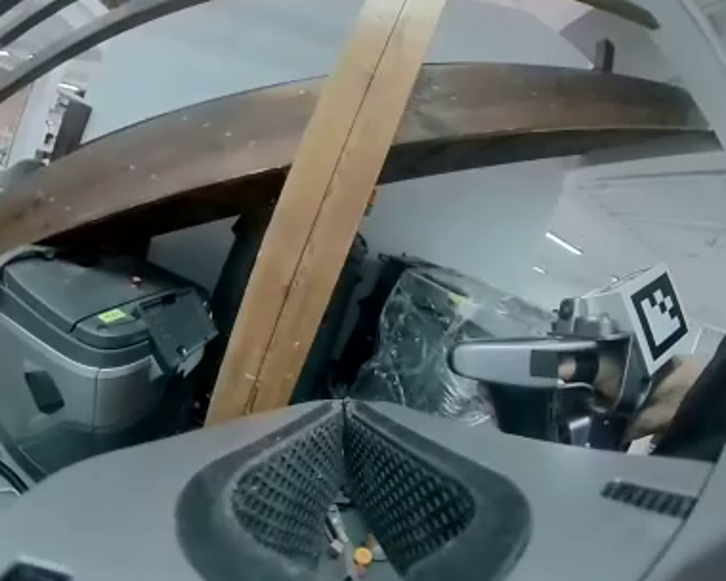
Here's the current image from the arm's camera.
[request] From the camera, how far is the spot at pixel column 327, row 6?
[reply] 156.9 centimetres
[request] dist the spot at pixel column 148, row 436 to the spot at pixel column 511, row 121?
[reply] 138.1 centimetres
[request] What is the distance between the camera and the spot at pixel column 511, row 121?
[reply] 68.7 centimetres
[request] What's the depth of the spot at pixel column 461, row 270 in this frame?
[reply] 217.4 centimetres
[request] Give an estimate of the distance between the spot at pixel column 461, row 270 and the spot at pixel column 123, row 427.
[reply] 216.5 centimetres
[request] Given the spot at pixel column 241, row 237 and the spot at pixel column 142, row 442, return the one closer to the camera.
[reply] The spot at pixel column 142, row 442
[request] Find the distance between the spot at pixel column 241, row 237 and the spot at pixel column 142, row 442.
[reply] 81.9 centimetres
